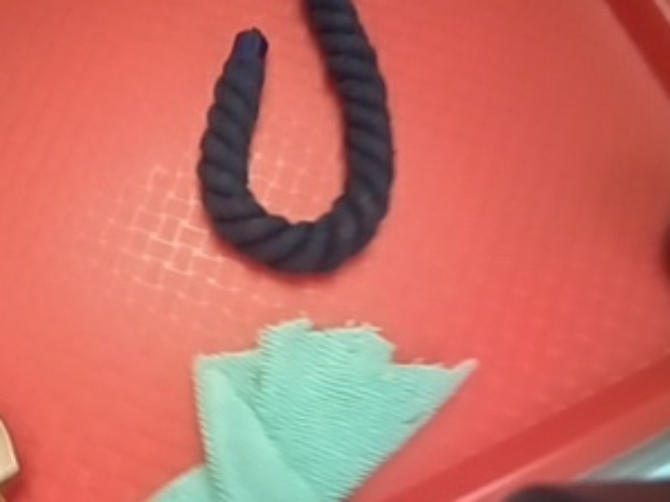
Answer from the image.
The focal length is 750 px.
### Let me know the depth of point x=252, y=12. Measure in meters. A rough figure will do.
0.29

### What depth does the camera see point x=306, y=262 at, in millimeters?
255

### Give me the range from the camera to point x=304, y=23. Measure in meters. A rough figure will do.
0.29

